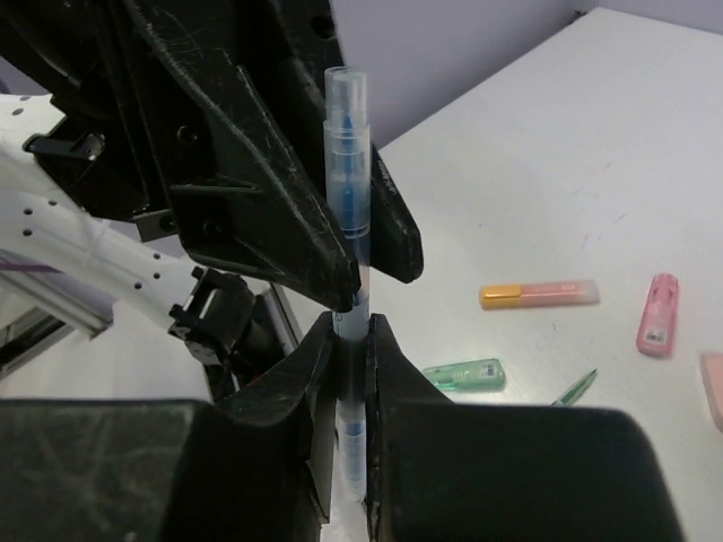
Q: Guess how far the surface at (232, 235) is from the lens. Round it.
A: Roughly 0.14 m.
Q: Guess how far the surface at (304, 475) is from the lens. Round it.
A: Roughly 0.05 m.
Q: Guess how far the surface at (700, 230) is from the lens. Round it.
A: Roughly 0.44 m.
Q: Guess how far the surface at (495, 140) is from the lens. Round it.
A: Roughly 0.64 m.
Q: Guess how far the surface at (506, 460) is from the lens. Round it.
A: Roughly 0.03 m.
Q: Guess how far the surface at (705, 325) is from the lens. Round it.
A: Roughly 0.39 m.
